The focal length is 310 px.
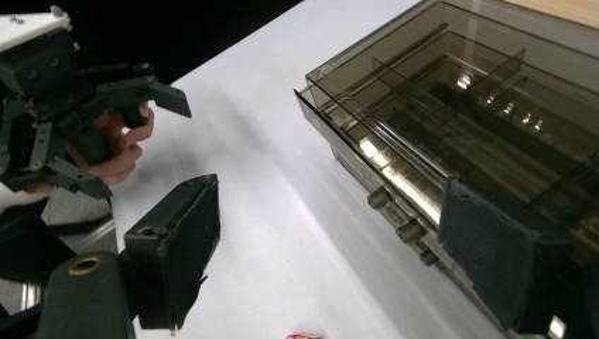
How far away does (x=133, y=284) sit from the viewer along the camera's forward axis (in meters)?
0.07

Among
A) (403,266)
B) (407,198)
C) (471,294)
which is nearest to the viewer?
(407,198)

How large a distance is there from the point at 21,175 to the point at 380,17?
1.373 feet

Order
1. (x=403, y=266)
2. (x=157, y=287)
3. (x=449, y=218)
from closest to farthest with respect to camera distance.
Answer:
(x=157, y=287) → (x=449, y=218) → (x=403, y=266)

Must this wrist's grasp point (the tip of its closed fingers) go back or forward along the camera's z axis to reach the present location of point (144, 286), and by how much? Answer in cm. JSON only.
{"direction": "back", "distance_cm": 4.8}

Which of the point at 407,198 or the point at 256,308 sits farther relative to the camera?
the point at 256,308

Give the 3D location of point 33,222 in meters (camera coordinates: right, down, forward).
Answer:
(-0.301, 0.060, 0.345)

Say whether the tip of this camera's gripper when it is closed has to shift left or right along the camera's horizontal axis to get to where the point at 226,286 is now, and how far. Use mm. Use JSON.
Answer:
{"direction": "left", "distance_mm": 72}

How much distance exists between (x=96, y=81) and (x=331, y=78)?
0.22 meters

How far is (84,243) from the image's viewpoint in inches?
51.83

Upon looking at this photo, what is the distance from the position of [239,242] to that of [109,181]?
0.16 m

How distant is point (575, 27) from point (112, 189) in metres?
0.47

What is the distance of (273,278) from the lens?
0.847ft

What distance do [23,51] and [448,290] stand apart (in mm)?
355

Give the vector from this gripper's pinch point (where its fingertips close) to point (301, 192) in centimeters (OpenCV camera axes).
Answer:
(-0.7, 1.6, 18.4)

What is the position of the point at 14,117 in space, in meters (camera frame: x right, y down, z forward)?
(-0.227, -0.041, 0.243)

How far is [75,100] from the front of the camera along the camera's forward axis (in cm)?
25.9

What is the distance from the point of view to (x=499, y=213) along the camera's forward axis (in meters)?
0.07

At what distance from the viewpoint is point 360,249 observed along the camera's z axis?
24.7 centimetres

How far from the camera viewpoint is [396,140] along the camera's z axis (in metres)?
0.17

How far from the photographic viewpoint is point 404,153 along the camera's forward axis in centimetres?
16.3

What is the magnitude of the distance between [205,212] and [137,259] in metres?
0.02

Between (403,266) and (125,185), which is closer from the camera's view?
(403,266)

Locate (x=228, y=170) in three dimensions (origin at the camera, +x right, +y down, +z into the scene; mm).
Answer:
(-80, 1, 345)

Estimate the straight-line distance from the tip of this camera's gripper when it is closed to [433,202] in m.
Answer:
0.07

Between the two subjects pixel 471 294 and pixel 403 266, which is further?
pixel 403 266

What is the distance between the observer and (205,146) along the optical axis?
1.248 feet
